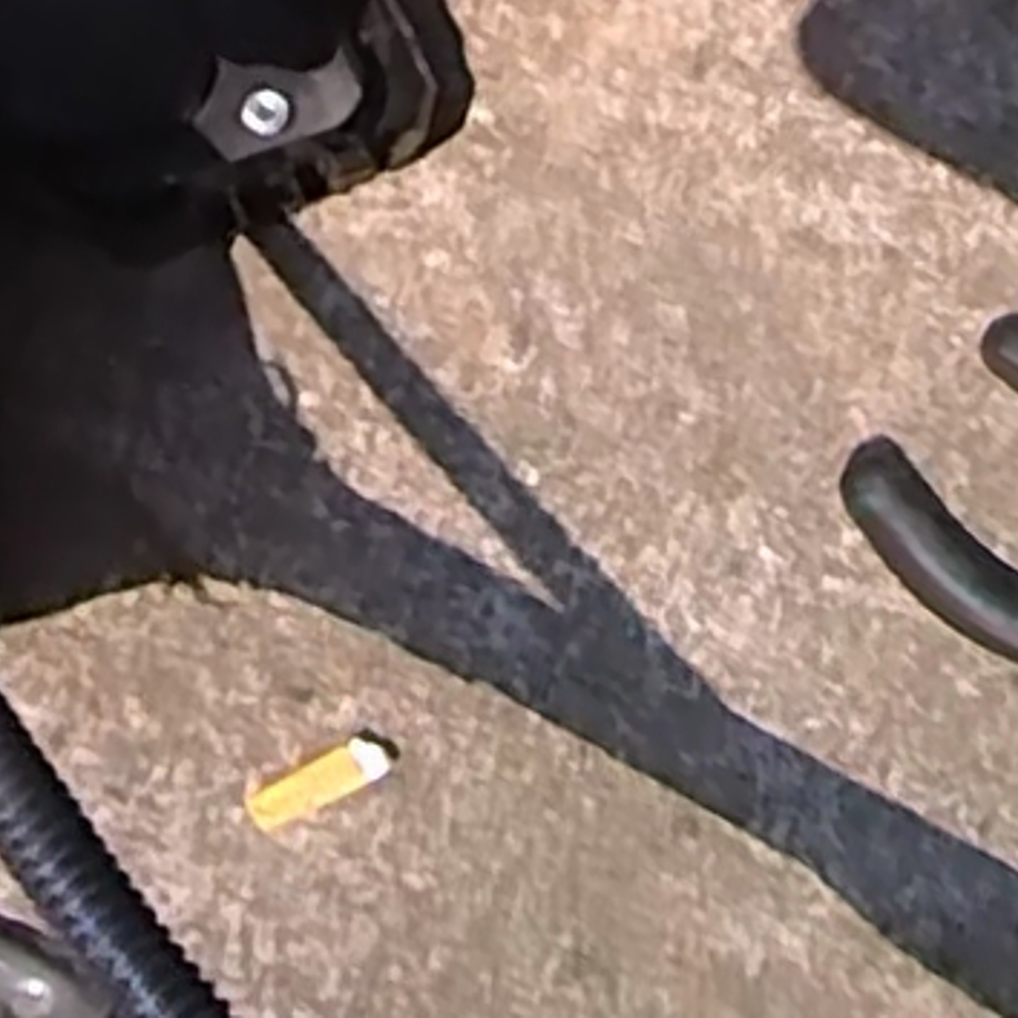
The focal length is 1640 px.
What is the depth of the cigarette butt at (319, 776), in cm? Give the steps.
Edge pixels: (250, 821), (391, 744)
Real size ≈ 3.6 cm
Size in pixels = √((391 - 250)² + (821 - 744)²) = 161 px
Depth = focal length · real size / size in pixels = 1640 · 3.6 / 161 = 36.7 cm
